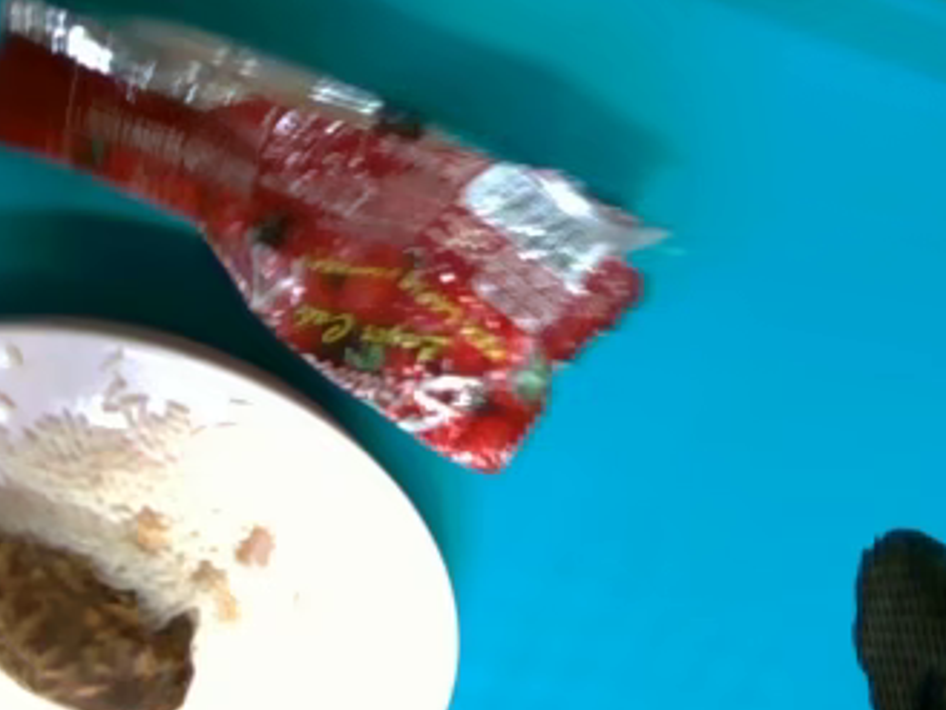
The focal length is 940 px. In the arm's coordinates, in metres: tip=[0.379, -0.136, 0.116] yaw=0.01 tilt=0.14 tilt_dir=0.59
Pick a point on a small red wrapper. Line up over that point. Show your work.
Small red wrapper: pixel (424, 260)
Where the gripper would land: (361, 246)
Gap right in the picture ≈ 0.011 m
Gap up in the picture ≈ -0.003 m
Picture right, in the arm's axes = (cos(yaw), sin(yaw)) = (cos(0.01), sin(0.01)) = (1.000, 0.010)
Picture up, in the arm's axes = (-sin(yaw), cos(yaw)) = (-0.010, 1.000)
Move = gap right × picture right + gap up × picture up = 0.011 × (1.000, 0.010) + (-0.003) × (-0.010, 1.000) = (0.011, -0.003) m
Target = tip + move = (0.379, -0.136) + (0.011, -0.003) = (0.390, -0.139) m
Length of the move = √(0.011² + (-0.003)²) = 0.011 m
Already lined up (within 0.02 m)? 0.011 < 0.02, so yes
